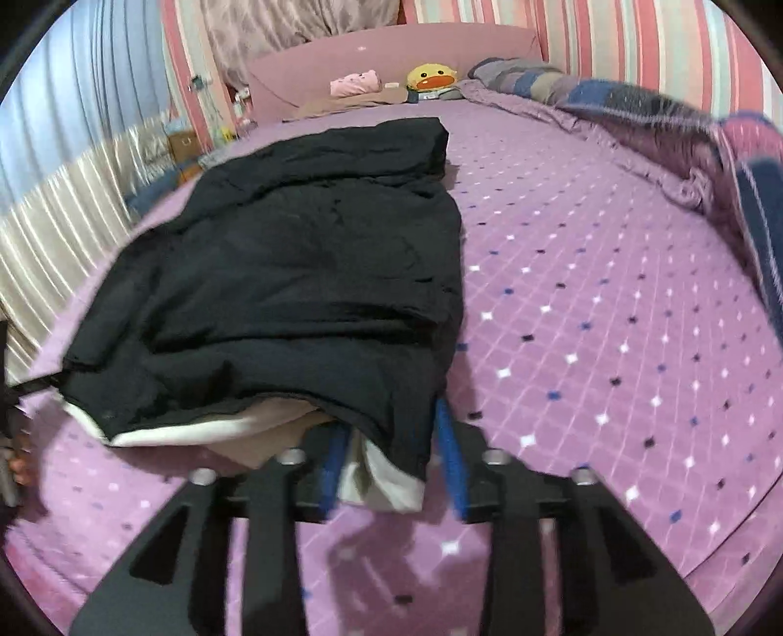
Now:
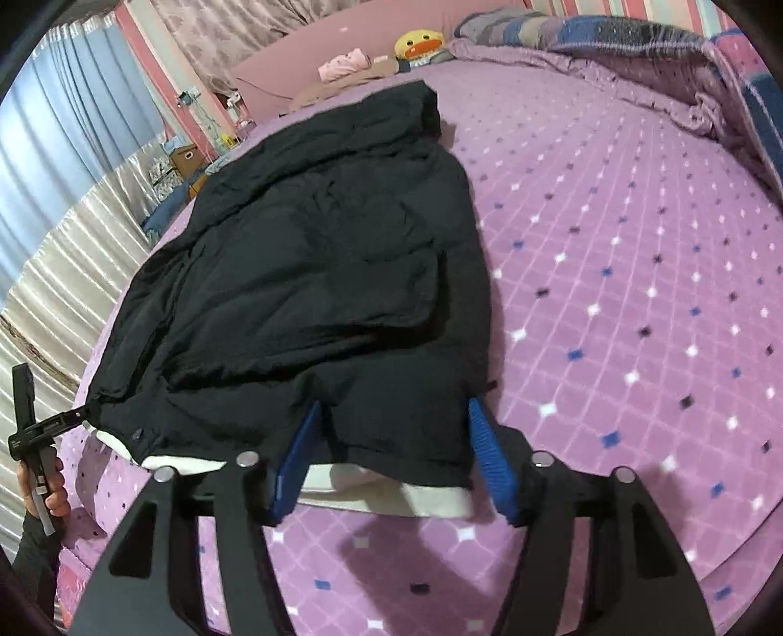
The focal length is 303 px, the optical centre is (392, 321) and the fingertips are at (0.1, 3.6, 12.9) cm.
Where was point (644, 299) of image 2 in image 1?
[617, 354]
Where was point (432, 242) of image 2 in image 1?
[431, 281]
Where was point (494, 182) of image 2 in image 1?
[490, 230]
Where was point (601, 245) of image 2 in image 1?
[583, 302]
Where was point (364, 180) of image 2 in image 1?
[368, 205]
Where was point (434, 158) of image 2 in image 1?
[436, 196]
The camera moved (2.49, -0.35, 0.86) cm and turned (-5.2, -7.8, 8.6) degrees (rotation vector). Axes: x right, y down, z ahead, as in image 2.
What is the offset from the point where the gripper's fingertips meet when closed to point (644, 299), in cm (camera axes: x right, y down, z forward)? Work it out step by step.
Same point in image 1: (617, 354)
Lens distortion: too large to triangulate
Depth by eye ≈ 13.4 cm
Right of the camera ≈ 15.1 cm
Down from the camera ≈ -1.3 cm
From the fingertips = (right, down, depth) − fingertips = (15.1, -1.3, 13.4) − (0.1, 3.6, 12.9) = (15.0, -4.9, 0.5) cm
If I closed now, would that point be between the fingertips? no
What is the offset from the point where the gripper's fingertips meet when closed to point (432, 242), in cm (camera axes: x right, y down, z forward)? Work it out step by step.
Same point in image 1: (431, 281)
Lens distortion: small
Corrected for the turn = (431, 281) rotated by (5.2, 7.8, -8.6) degrees = (466, 242)
Disparity in x = 466 − 432 = 34 px
Pixels from centre = 466 − 392 = 74 px
Depth = (focal length × move right − pixels from centre × move ahead) ÷ disparity = (303 × 2.49 − 74 × 0.86) ÷ 34 = (754.47 − 63.64) ÷ 34 = 690.83 ÷ 34 = 20.3 cm
Right of the camera ≈ 2.8 cm
Down from the camera ≈ -5.4 cm
From the fingertips = (right, down, depth) − fingertips = (2.8, -5.4, 20.3) − (0.1, 3.6, 12.9) = (2.7, -9.0, 7.4) cm
If I closed now, would that point be between the fingertips? no
